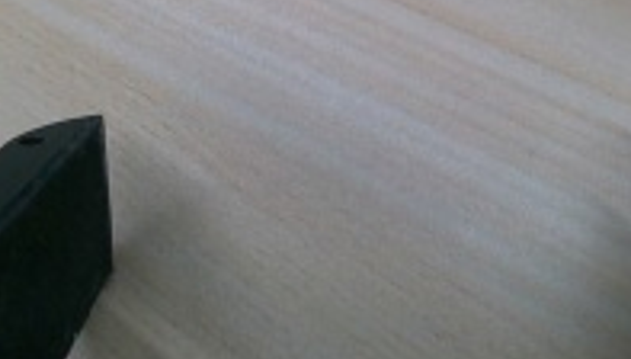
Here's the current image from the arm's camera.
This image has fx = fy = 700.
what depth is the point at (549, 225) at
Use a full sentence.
In this image, the depth of the point at (549, 225) is roughly 10.8 cm.
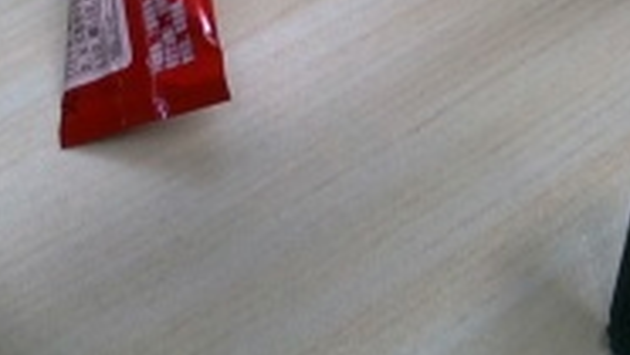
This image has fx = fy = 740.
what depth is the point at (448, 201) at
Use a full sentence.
In this image, the depth of the point at (448, 201) is roughly 10.9 cm.
